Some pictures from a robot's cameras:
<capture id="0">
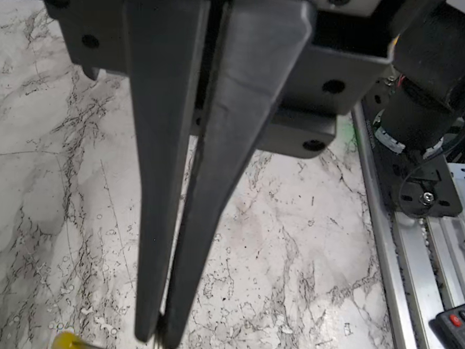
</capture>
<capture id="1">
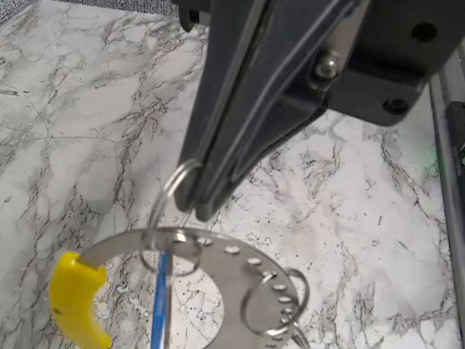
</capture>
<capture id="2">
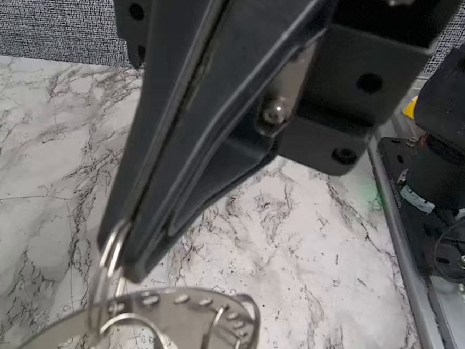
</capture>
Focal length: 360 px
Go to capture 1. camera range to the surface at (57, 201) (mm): 348
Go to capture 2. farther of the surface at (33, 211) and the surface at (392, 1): surface at (33, 211)
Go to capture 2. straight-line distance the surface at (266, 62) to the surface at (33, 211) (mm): 365
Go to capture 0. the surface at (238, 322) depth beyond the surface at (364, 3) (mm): 206
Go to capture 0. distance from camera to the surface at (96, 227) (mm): 341
